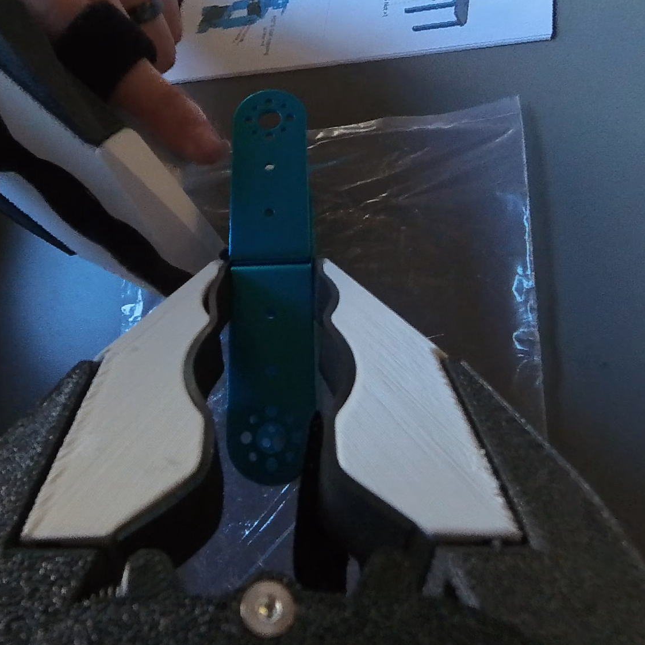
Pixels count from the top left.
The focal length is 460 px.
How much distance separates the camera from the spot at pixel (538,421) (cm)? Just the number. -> 16.7
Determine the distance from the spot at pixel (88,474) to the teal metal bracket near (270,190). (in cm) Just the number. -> 10.4
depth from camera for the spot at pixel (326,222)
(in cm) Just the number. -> 20.4
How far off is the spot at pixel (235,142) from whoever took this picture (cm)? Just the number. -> 15.1
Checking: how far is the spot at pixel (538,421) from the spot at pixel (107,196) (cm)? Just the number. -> 16.3
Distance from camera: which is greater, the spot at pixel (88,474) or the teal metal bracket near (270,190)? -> teal metal bracket near (270,190)
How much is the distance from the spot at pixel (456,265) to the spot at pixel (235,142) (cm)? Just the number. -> 9.6
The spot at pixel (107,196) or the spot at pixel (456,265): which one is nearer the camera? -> spot at pixel (107,196)
